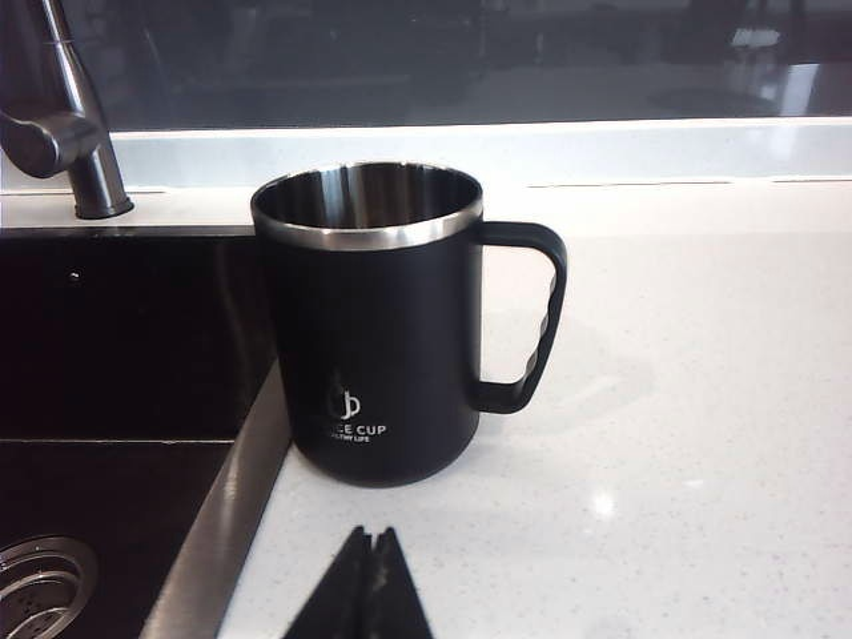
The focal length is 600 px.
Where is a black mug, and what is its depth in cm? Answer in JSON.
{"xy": [370, 246], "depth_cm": 18.2}
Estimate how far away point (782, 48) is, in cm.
53.9
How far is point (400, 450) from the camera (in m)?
0.226
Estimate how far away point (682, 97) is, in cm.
56.3
